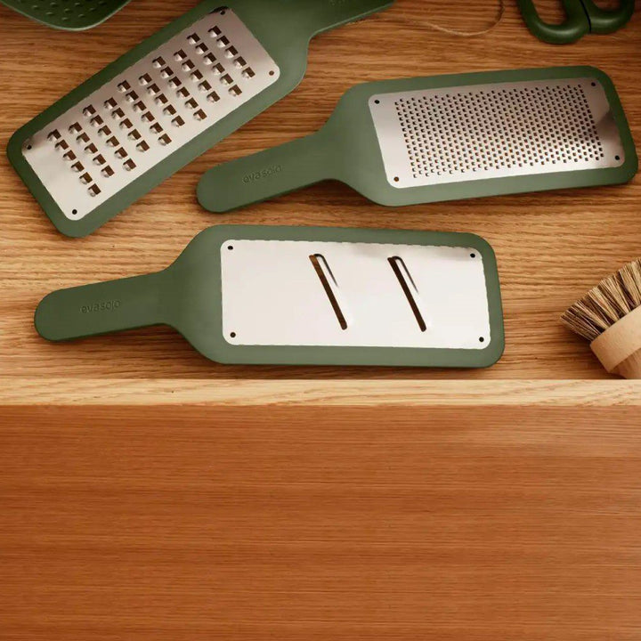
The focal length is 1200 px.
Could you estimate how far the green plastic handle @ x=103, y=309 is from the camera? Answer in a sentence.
Seen from the camera, the green plastic handle @ x=103, y=309 lies at a depth of 72.3 centimeters.
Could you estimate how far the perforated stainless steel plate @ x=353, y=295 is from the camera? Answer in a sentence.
Seen from the camera, the perforated stainless steel plate @ x=353, y=295 lies at a depth of 73.3 centimeters.
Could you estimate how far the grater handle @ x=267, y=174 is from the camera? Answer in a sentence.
Seen from the camera, the grater handle @ x=267, y=174 lies at a depth of 77.0 centimeters.
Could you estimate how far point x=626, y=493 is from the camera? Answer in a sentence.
Seen from the camera, point x=626, y=493 lies at a depth of 65.5 centimeters.
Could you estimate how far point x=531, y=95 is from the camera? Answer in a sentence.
Seen from the camera, point x=531, y=95 lies at a depth of 81.0 centimeters.
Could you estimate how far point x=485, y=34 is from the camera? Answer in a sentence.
Seen from the camera, point x=485, y=34 lies at a depth of 84.8 centimeters.
